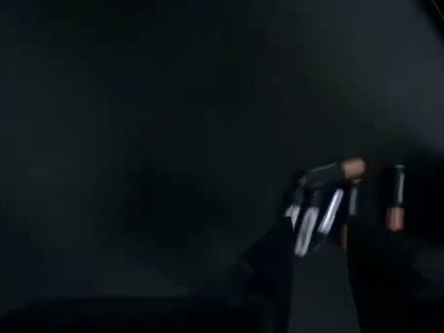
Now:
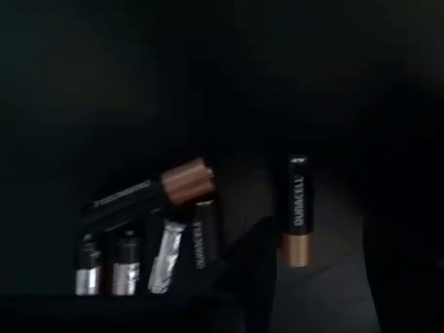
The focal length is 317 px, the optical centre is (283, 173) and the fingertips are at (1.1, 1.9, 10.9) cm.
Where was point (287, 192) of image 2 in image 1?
[393, 185]
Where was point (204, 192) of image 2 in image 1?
[360, 174]
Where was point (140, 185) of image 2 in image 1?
[331, 164]
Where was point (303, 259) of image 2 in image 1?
[399, 224]
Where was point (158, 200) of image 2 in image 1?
[338, 174]
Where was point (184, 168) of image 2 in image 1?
[353, 161]
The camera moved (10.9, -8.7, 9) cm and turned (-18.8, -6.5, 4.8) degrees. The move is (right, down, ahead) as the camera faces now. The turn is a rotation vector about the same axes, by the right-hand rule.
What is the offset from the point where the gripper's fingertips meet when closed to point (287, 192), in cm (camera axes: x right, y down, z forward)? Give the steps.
Same point in image 1: (393, 185)
Lens distortion: small
Corrected for the turn = (393, 185) rotated by (18.8, 6.5, -4.8) degrees = (438, 64)
Parallax in x = 438 - 287 = 151 px
Pixels from centre = 438 - 283 = 155 px
Depth = (focal length · move right - pixels from centre · move ahead) / parallax = (317 · 10.9 - 155 · 9) / 151 = (3455.3 - 1395) / 151 = 2060.3 / 151 = 13.6 cm
Right of the camera = (x - centre x) · depth / focal length = (287 - 283) · 13.6 / 317 = 0.2 cm
Down from the camera = (y - centre y) · depth / focal length = (192 - 173) · 13.6 / 317 = 0.8 cm
From the fingertips = (right, down, depth) - fingertips = (0.2, 0.8, 13.6) - (1.1, 1.9, 10.9) = (-0.9, -1.1, 2.7) cm
Between the fingers? no
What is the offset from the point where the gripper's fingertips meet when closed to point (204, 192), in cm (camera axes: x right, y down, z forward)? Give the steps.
Same point in image 1: (360, 174)
Lens distortion: small
Corrected for the turn = (360, 174) rotated by (18.8, 6.5, -4.8) degrees = (401, 55)
Parallax in x = 401 - 204 = 197 px
Pixels from centre = 401 - 283 = 118 px
Depth = (focal length · move right - pixels from centre · move ahead) / parallax = (317 · 10.9 - 118 · 9) / 197 = (3455.3 - 1062) / 197 = 2393.3 / 197 = 12.1 cm
Right of the camera = (x - centre x) · depth / focal length = (204 - 283) · 12.1 / 317 = -3.0 cm
Down from the camera = (y - centre y) · depth / focal length = (192 - 173) · 12.1 / 317 = 0.7 cm
From the fingertips = (right, down, depth) - fingertips = (-3.0, 0.7, 12.1) - (1.1, 1.9, 10.9) = (-4.1, -1.2, 1.2) cm
Between the fingers? no
